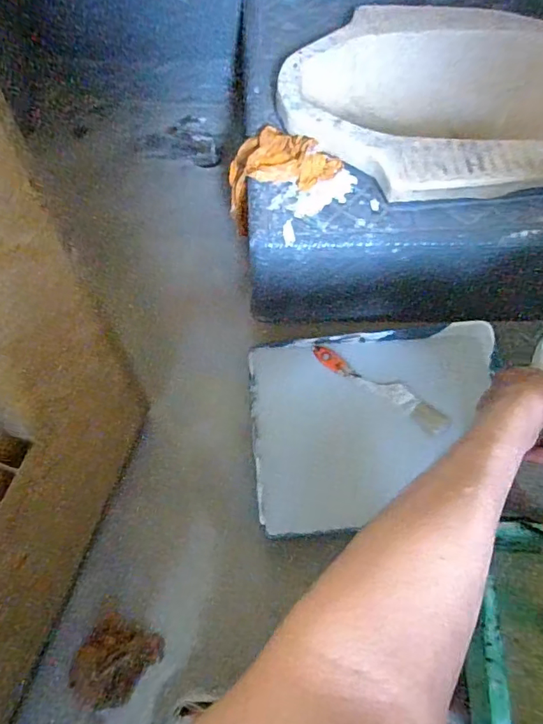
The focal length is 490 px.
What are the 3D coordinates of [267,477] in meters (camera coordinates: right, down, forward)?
(-0.005, 0.162, 0.689)

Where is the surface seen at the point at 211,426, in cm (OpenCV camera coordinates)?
(-9.1, 9.8, 74.8)

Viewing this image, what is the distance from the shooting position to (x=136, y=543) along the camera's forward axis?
657mm

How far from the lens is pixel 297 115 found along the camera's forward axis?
2.258 feet

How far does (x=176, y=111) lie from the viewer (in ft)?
3.321

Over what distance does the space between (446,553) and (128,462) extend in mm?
524

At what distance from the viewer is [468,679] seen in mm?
584

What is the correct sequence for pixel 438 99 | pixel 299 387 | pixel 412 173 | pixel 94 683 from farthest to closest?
1. pixel 438 99
2. pixel 299 387
3. pixel 412 173
4. pixel 94 683

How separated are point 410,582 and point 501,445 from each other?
14.8cm

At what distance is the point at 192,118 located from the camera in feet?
3.358

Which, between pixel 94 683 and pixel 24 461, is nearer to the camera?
pixel 24 461

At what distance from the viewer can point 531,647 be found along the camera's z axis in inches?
23.55

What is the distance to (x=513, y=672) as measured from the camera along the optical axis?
59.4cm

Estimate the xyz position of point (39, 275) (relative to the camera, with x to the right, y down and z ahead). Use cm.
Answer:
(-17.1, -6.4, 36.2)

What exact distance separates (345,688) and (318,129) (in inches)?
26.48

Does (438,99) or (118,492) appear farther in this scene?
(438,99)

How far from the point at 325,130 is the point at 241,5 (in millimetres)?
449

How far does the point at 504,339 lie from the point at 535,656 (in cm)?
41.3

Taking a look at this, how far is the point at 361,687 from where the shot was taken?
0.188 meters

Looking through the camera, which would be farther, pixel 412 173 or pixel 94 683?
pixel 412 173

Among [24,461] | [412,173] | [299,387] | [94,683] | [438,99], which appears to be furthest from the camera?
[438,99]

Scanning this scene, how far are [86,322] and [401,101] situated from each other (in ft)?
2.203

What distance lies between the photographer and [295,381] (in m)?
0.720
